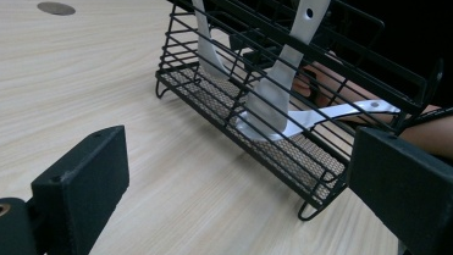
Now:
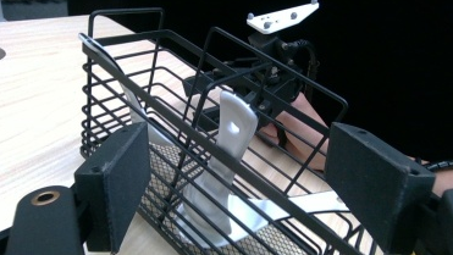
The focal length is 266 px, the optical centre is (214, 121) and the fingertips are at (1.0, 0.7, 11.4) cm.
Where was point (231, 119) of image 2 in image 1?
[309, 4]
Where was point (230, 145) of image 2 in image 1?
[302, 33]
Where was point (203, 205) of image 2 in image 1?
[270, 95]
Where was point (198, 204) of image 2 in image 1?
[266, 96]
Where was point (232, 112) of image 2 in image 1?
out of view
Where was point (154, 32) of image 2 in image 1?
out of view
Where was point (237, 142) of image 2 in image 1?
[310, 28]
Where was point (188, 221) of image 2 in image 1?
[250, 122]
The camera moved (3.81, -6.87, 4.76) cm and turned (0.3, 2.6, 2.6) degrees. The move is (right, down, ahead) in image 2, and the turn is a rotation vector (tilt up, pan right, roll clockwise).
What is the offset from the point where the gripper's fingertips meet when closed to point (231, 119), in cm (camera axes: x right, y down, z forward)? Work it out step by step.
Same point in image 1: (309, 4)
Lens distortion: small
With the camera's turn undone = (309, 4) rotated by (-0.3, -2.6, -2.6) degrees = (290, 3)
Disparity in y = 3 - 119 = -116 px
Pixels from centre = 3 - 121 = -118 px
Depth = (focal length · move down - pixels from centre · move ahead) / disparity = (266 · (-6.87) - (-118) · 4.76) / (-116) = (-1827.42 - (-561.68)) / (-116) = -1265.74 / (-116) = 10.9 cm
Right of the camera = (x - centre x) · depth / focal length = (231 - 214) · 10.9 / 266 = 0.7 cm
Down from the camera = (y - centre y) · depth / focal length = (119 - 121) · 10.9 / 266 = -0.1 cm
From the fingertips = (right, down, depth) - fingertips = (0.7, -0.1, 10.9) - (1.0, 0.7, 11.4) = (-0.3, -0.8, -0.5) cm
Would closing now pinch that exact spot? yes
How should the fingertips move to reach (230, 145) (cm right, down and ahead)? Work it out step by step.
Same point in image 1: (302, 33)
Lens distortion: small
With the camera's turn undone = (302, 33) rotated by (-0.3, -2.6, -2.6) degrees = (285, 32)
Disparity in y = 32 - 145 = -113 px
Pixels from centre = 32 - 121 = -89 px
Depth = (focal length · move down - pixels from centre · move ahead) / disparity = (266 · (-6.87) - (-89) · 4.76) / (-113) = (-1827.42 - (-423.64)) / (-113) = -1403.78 / (-113) = 12.4 cm
Right of the camera = (x - centre x) · depth / focal length = (230 - 214) · 12.4 / 266 = 0.7 cm
Down from the camera = (y - centre y) · depth / focal length = (145 - 121) · 12.4 / 266 = 1.1 cm
From the fingertips = (right, down, depth) - fingertips = (0.7, 1.1, 12.4) - (1.0, 0.7, 11.4) = (-0.3, 0.4, 1.0) cm
Would closing now pinch that exact spot? maybe
